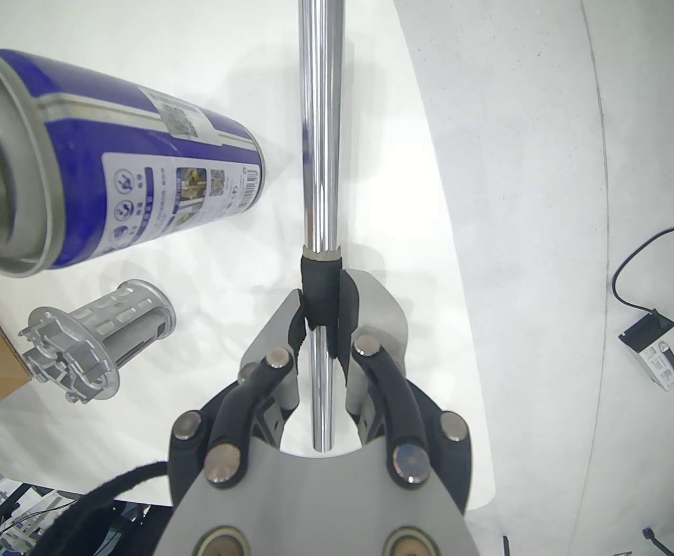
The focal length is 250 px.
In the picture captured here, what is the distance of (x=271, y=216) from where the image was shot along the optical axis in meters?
0.126

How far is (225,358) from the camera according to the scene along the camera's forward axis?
17.4 centimetres

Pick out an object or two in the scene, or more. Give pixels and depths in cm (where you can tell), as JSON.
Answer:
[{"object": "chrome metal rod", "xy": [317, 131], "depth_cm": 8.4}, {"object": "black cable", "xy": [614, 282]}, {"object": "blue spray can", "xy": [131, 158], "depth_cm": 5.3}]

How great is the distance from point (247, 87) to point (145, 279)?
0.421 feet

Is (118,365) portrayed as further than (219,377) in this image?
No

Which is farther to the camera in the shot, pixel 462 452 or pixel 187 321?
pixel 187 321

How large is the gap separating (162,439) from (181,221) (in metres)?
0.259

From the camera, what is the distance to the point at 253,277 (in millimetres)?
143

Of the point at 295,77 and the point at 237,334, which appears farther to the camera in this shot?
the point at 237,334

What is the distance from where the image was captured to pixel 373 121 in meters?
0.101

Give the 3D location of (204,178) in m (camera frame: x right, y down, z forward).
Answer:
(-0.038, -0.031, 0.076)

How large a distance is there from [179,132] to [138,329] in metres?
0.119

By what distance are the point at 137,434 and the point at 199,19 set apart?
12.97 inches

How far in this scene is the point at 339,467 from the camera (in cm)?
5.7

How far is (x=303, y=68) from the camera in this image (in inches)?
3.06

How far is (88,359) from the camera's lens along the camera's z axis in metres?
0.115

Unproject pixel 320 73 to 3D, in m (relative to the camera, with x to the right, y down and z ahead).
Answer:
(-0.002, -0.066, 0.077)

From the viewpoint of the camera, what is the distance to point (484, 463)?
6.79 inches
